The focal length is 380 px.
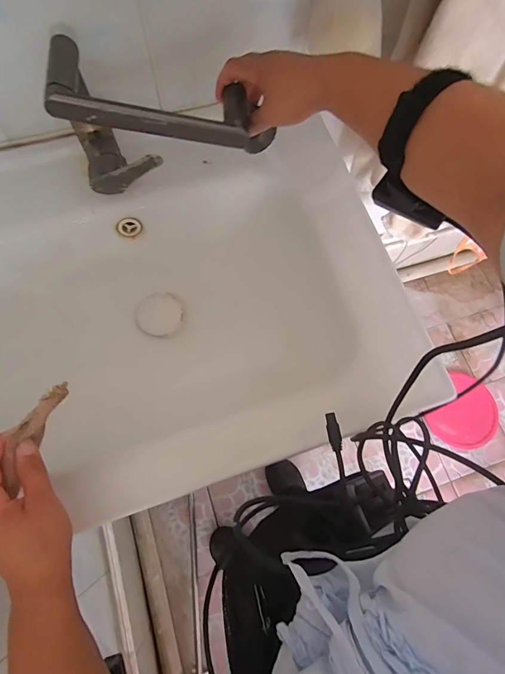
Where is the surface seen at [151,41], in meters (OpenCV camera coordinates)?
(-0.117, -0.342, 0.434)

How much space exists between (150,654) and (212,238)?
3.413ft

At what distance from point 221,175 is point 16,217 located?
26.8 centimetres

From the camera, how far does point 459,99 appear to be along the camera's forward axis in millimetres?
254

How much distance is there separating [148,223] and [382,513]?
1.494 ft

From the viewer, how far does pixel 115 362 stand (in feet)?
1.73

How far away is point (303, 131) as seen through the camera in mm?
469

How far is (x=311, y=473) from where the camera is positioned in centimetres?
118.2

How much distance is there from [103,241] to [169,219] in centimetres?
9.5

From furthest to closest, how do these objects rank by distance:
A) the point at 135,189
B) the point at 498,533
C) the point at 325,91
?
the point at 135,189, the point at 325,91, the point at 498,533

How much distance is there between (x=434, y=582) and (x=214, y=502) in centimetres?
103.9

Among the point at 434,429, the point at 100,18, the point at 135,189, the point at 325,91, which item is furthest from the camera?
the point at 434,429

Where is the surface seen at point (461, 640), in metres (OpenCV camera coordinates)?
(0.095, 0.137, 0.171)

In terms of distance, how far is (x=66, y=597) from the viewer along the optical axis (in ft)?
0.93

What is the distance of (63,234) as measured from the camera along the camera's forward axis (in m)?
0.49

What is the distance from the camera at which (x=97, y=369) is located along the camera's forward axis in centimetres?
51.2

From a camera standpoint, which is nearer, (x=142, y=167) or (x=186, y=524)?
(x=142, y=167)

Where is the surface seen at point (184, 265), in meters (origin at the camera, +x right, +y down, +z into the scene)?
(-0.101, -0.106, 0.558)

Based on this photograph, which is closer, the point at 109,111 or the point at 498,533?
the point at 498,533

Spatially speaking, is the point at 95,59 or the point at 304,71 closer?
the point at 304,71

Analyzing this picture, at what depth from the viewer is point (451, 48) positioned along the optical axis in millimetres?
390

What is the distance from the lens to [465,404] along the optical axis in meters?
1.22

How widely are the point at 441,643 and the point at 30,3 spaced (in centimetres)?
60.8
